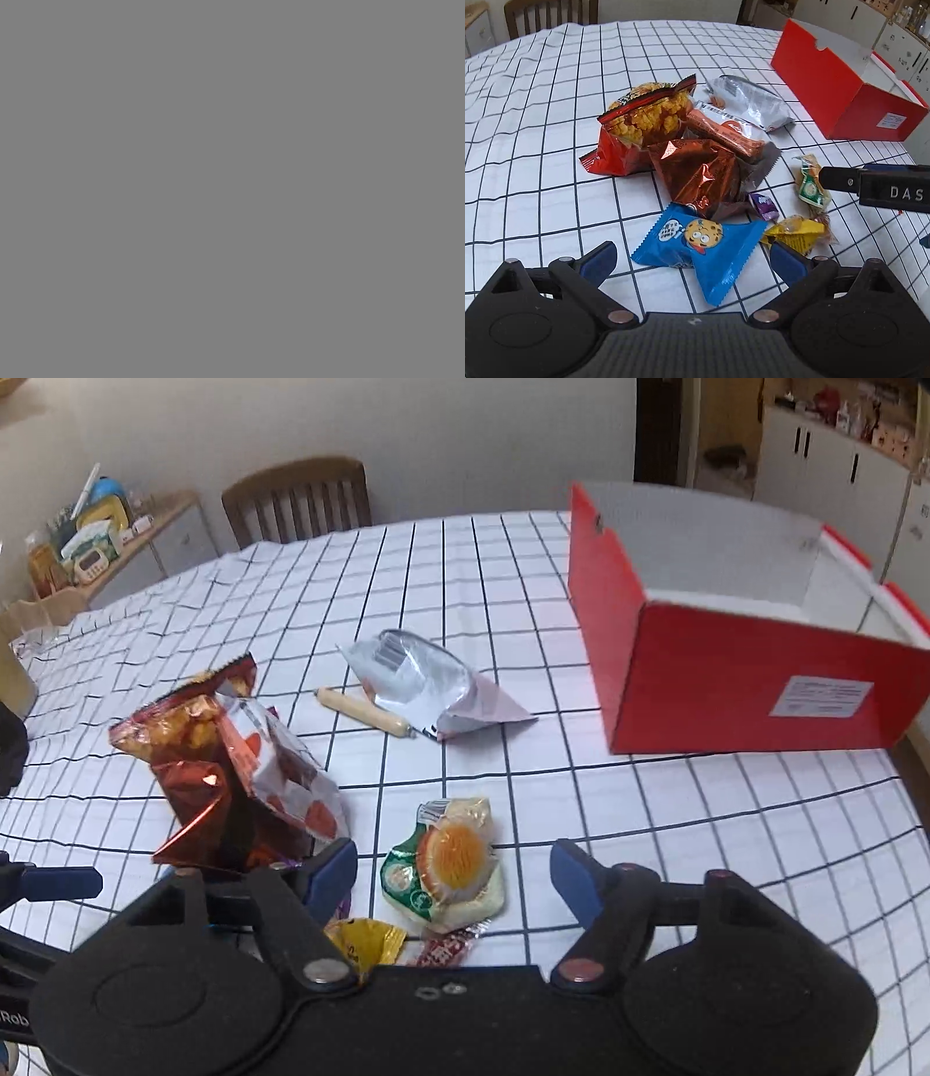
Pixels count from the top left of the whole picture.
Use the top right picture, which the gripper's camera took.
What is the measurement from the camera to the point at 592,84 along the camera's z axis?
0.306 metres

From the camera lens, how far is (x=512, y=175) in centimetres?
20.7

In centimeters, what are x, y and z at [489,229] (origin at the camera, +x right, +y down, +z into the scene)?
(-19.8, 3.9, 17.1)

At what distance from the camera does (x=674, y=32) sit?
0.445 meters

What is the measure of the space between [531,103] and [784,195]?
342mm

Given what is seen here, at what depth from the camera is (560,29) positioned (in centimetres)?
37.8

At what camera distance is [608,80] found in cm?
31.6

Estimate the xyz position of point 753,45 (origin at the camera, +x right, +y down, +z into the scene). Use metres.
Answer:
(0.126, -0.320, 0.476)

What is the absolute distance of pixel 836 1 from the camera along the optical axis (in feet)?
4.804

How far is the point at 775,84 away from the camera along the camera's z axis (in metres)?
0.387

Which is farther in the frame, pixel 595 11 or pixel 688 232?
pixel 595 11

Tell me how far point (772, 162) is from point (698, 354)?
181 mm

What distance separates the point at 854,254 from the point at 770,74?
0.337m

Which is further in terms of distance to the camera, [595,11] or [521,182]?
[595,11]

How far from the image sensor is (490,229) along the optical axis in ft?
0.563

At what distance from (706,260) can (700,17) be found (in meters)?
1.339

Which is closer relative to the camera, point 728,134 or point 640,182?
point 728,134
